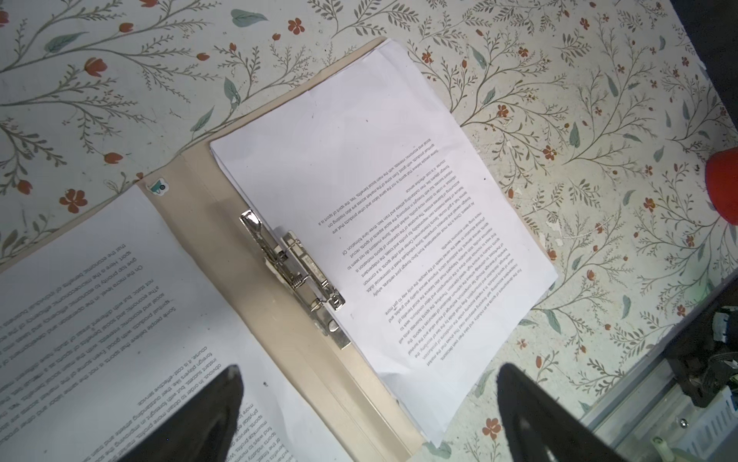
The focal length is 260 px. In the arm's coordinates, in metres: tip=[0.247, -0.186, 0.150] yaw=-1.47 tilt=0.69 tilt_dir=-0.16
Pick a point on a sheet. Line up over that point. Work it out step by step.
Sheet: pixel (357, 169)
Going straight down, the gripper lands at: (333, 327)
Gap right in the image ≈ 0.020 m
Gap up in the image ≈ 0.135 m
Image right, in the arm's axes = (cos(yaw), sin(yaw)) = (cos(-1.47), sin(-1.47)) = (0.101, -0.995)
Image up, in the arm's axes = (-sin(yaw), cos(yaw)) = (0.995, 0.101)
Move = gap right · image right + gap up · image up = 0.020 · (0.101, -0.995) + 0.135 · (0.995, 0.101) = (0.136, -0.006) m
Goal = tip + move = (0.247, -0.186) + (0.136, -0.006) = (0.383, -0.192) m
Length of the move = √(0.136² + (-0.006)²) = 0.136 m
Already lined up (within 0.02 m)? 0.136 ≥ 0.02, so no
